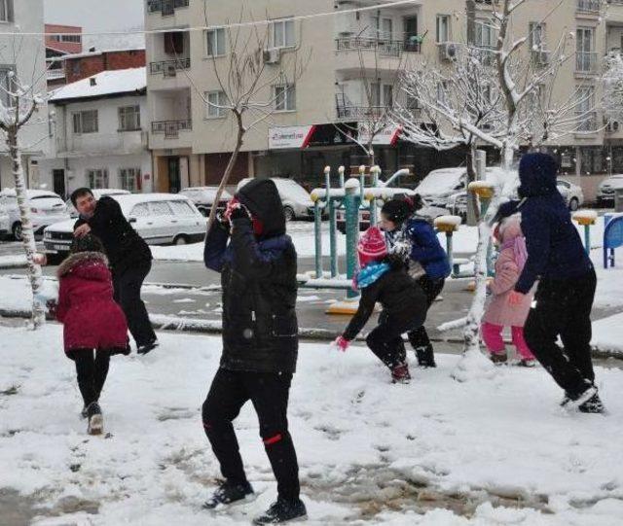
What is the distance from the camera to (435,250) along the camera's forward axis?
8258 millimetres

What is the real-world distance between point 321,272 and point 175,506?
777cm

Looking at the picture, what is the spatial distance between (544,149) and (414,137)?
11603mm

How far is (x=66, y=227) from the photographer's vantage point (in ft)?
68.5

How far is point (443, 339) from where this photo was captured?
1015 centimetres

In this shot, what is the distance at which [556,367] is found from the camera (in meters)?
6.57

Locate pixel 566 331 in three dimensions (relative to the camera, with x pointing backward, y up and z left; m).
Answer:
(-6.63, -0.43, -1.61)

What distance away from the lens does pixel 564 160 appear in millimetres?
48562

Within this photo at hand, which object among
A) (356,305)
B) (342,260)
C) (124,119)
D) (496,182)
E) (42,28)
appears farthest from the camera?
(124,119)

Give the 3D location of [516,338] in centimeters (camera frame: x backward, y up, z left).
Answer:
(-840, -61, -164)

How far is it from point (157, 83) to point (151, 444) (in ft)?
142

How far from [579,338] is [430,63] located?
35.5 meters

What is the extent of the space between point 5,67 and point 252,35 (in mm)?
10805

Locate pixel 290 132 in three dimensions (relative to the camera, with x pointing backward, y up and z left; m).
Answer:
(-42.88, 5.32, 0.85)

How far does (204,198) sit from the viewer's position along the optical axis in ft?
122

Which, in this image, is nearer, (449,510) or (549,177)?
(449,510)

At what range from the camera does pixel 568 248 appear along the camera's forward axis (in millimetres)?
6539

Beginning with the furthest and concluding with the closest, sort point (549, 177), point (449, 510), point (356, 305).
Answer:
point (356, 305) > point (549, 177) > point (449, 510)

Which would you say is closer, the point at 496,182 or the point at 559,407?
the point at 559,407

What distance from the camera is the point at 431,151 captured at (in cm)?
4319

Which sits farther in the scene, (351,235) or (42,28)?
(42,28)

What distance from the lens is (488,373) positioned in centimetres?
782

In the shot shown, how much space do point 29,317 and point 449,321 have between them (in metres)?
5.15
